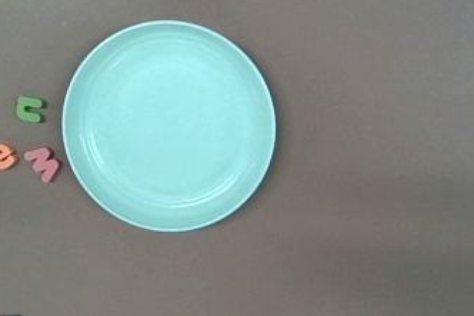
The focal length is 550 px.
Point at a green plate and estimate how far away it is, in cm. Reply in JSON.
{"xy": [169, 110], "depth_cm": 53.0}
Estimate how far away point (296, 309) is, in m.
0.564
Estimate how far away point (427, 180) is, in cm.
53.5
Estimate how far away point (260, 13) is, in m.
0.516
